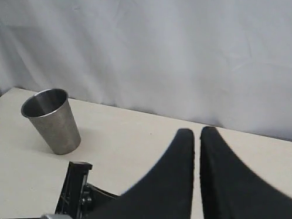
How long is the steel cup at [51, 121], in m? 0.138
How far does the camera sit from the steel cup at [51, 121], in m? 0.559
